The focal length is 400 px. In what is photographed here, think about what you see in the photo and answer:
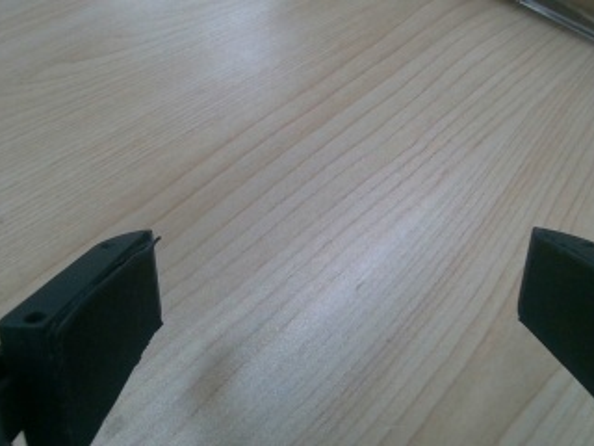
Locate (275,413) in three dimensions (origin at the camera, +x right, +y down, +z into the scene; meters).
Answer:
(-0.006, 0.057, 0.120)

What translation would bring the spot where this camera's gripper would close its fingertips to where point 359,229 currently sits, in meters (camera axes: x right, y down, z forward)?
(0.014, -0.005, 0.038)

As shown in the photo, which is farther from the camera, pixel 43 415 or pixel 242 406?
pixel 242 406

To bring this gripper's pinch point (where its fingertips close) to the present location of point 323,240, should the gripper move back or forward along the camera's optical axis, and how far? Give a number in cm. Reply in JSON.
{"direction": "forward", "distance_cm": 3.6}

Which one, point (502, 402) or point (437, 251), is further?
point (437, 251)

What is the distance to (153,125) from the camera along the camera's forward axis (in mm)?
180

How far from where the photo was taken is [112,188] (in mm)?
162

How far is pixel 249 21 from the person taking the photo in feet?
0.721

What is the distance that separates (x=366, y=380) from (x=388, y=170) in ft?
0.272

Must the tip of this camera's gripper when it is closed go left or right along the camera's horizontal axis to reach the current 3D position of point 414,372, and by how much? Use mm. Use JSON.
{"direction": "right", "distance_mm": 28}

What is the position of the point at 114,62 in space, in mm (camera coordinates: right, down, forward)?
(-93, -82, 203)

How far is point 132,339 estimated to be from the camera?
0.080m

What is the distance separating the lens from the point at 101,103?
0.616 ft

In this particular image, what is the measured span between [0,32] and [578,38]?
1.013 feet

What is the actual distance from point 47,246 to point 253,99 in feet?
0.347

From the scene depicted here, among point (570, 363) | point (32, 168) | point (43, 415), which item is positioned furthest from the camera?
point (32, 168)

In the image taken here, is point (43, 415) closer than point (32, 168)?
Yes

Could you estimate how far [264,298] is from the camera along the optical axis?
13.8 centimetres

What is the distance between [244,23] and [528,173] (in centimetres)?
16.2

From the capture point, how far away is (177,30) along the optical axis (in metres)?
0.217

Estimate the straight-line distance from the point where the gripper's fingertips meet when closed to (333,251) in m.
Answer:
0.034

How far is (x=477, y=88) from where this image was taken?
0.191m

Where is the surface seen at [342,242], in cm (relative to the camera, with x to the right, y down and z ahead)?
(1.7, 0.7, 14.9)

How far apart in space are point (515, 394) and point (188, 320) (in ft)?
0.345

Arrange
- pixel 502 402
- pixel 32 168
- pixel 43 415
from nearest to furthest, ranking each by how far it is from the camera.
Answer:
pixel 43 415
pixel 502 402
pixel 32 168

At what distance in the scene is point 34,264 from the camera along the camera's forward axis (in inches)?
5.72

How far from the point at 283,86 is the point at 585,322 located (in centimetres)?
15.6
